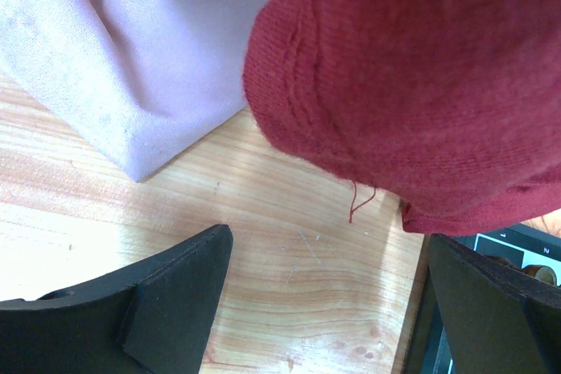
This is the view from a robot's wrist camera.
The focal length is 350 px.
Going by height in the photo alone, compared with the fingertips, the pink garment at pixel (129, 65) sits higher.
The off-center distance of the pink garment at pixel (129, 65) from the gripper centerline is 7.6 centimetres left.
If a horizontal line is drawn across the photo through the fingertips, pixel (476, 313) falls below it.
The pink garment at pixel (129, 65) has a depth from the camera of 13.0 centimetres.
